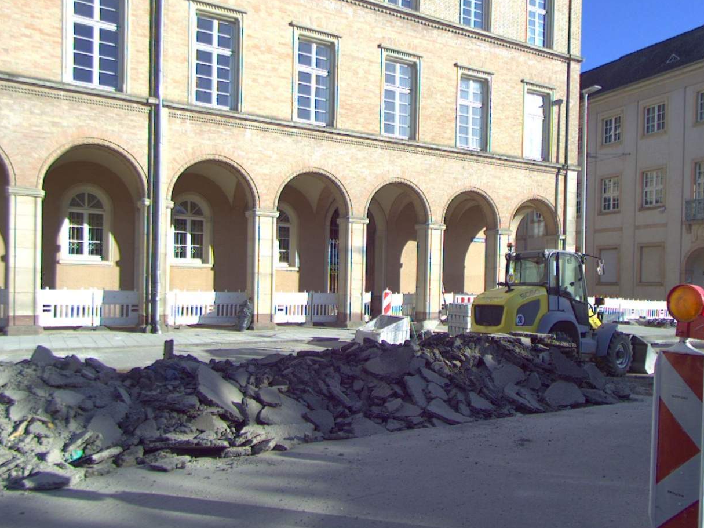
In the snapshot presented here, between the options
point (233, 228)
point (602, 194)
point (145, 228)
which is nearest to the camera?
point (145, 228)

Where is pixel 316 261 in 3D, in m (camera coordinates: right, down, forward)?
(-1.32, -0.06, 21.03)

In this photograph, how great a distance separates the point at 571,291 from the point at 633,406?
4.17 m

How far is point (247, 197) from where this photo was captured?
1684cm

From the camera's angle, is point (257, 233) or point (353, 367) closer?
point (353, 367)

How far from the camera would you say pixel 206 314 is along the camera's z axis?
16.9 metres

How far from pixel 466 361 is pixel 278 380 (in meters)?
2.82

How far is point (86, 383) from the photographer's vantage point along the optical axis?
5465 mm

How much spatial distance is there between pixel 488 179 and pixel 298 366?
620 inches

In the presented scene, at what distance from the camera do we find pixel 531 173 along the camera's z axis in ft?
71.4

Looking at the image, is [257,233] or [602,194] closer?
[257,233]

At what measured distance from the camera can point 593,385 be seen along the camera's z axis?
26.4 ft

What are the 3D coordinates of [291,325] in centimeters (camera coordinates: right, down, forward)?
(-177, 174, 1667)

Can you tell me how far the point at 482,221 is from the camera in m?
21.5

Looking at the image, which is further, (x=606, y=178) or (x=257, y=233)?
(x=606, y=178)

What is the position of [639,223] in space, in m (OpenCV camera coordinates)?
(16.69, -2.25, 33.16)

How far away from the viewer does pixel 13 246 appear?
13666mm

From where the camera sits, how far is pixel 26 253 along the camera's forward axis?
1382 centimetres

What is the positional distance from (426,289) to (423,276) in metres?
0.45

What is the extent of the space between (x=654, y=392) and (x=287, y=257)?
17991 mm

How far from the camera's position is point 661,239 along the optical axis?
31935 mm

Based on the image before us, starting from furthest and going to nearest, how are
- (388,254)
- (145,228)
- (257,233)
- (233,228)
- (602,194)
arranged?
(602,194)
(388,254)
(233,228)
(257,233)
(145,228)

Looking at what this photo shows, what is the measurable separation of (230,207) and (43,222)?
5.62m
